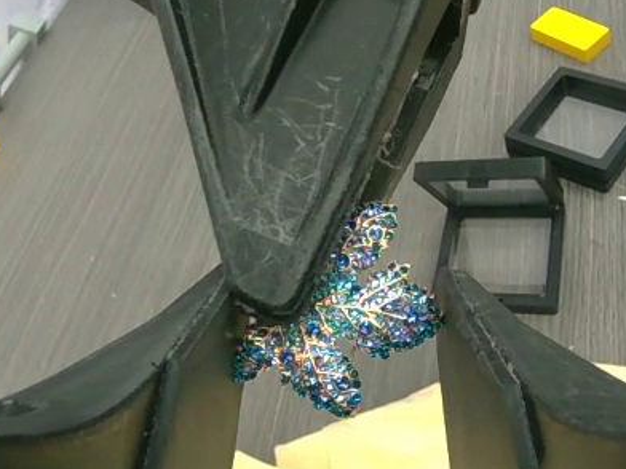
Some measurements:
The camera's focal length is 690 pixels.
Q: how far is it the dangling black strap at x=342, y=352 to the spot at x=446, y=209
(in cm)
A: No dangling black strap in this image
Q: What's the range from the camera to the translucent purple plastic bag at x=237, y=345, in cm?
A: Not in frame
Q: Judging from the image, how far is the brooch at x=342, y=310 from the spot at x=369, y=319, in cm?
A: 0.5
